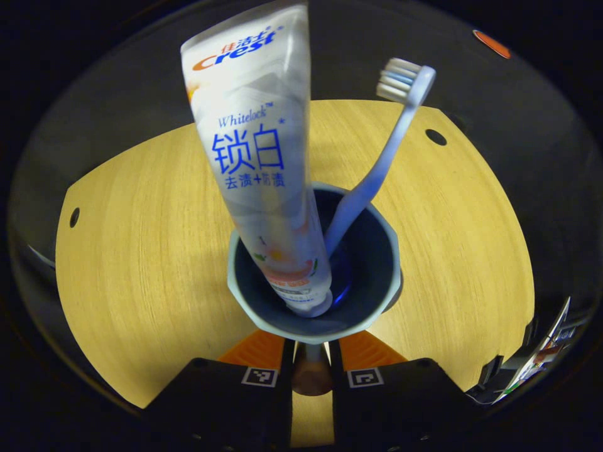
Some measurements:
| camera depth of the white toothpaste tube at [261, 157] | 5 centimeters |
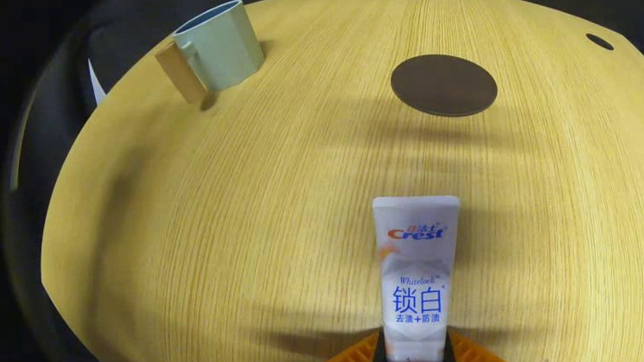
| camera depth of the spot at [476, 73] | 19 centimeters |
